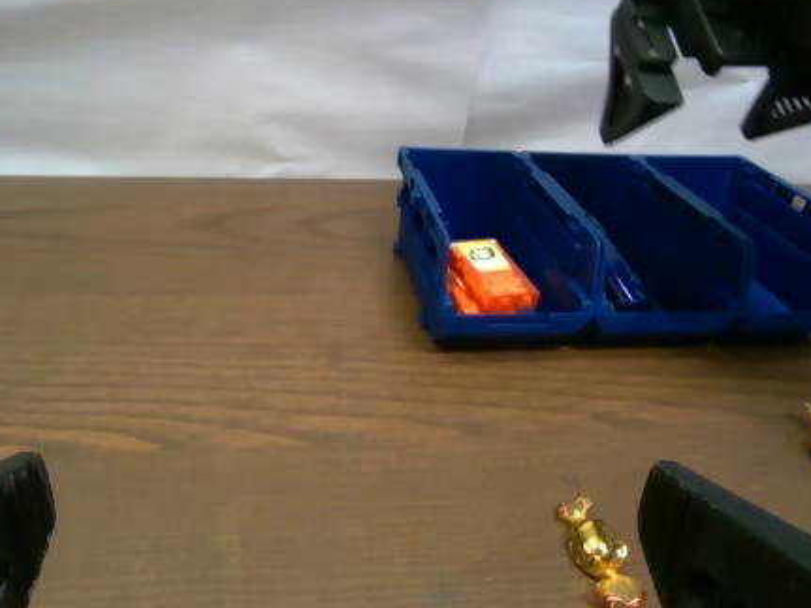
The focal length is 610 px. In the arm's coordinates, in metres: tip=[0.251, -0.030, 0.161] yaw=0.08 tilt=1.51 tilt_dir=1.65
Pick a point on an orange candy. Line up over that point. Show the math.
Orange candy: at (492, 279)
Where the gripper would land: below the picture
Gap right in the picture ≈ 0.091 m
Gap up in the picture ≈ 0.277 m
Picture right, in the arm's axes = (cos(yaw), sin(yaw)) = (cos(0.08), sin(0.08)) = (0.997, 0.080)
Picture up, in the arm's axes = (-sin(yaw), cos(yaw)) = (-0.080, 0.997)
Move = gap right * picture right + gap up * picture up = 0.091 * (0.997, 0.080) + 0.277 * (-0.080, 0.997) = (0.069, 0.283) m
Target = tip + move = (0.251, -0.030) + (0.069, 0.283) = (0.320, 0.253) m
Length of the move = sqrt(0.069^2 + 0.283^2) = 0.291 m
Lined up before the move (within 0.02 m)? 0.291 >= 0.02, so no
